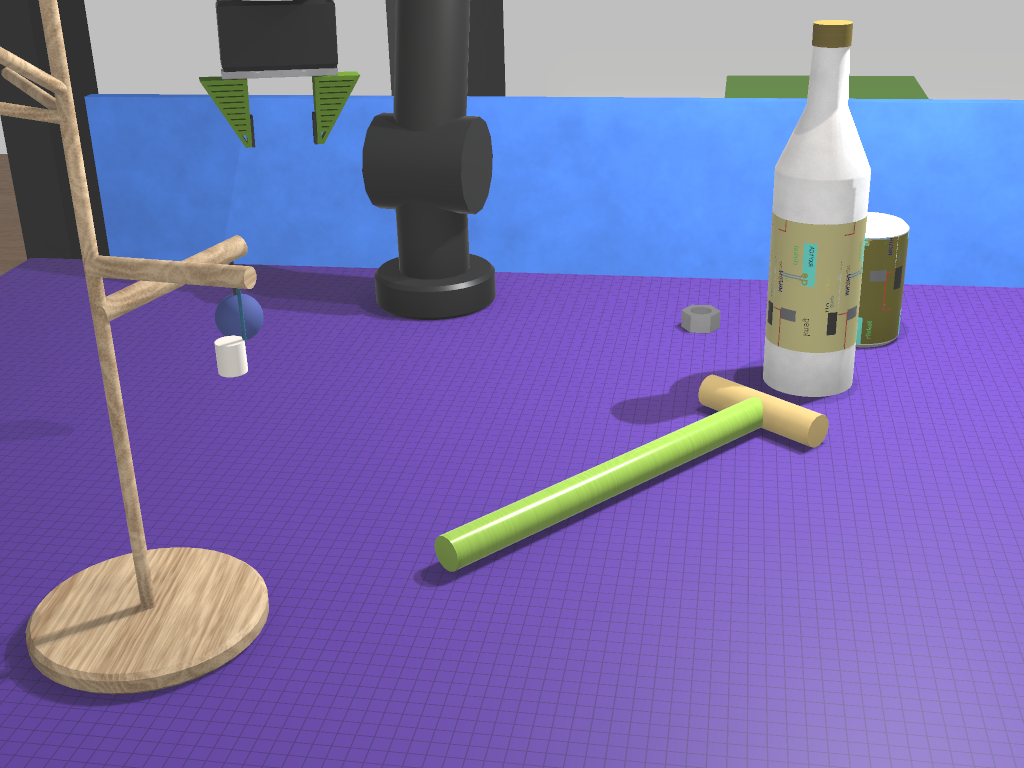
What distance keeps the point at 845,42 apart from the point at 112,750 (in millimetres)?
721

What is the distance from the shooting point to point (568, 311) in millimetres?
1271

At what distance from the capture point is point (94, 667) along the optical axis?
28.23 inches

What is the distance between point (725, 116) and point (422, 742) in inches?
39.51

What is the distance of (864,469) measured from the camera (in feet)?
3.092

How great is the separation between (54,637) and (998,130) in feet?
3.815

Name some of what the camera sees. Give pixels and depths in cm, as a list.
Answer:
- bottle (818, 233): 100.9 cm
- hammer (634, 468): 91.0 cm

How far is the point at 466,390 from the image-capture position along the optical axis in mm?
1096

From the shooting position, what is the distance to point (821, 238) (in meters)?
1.010

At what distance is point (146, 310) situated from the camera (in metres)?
1.307

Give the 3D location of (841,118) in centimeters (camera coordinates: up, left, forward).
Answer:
(20.8, -25.9, 99.2)

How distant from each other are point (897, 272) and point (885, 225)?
0.044 metres

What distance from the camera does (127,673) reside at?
0.711 metres

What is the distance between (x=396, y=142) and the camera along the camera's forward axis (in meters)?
1.216

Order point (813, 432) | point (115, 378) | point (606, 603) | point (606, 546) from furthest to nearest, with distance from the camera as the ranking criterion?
point (813, 432) → point (606, 546) → point (606, 603) → point (115, 378)

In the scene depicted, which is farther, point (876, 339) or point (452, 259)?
point (452, 259)

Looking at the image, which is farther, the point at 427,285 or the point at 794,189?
the point at 427,285

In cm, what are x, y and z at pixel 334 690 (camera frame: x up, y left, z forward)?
(-17.3, 10.0, 71.5)
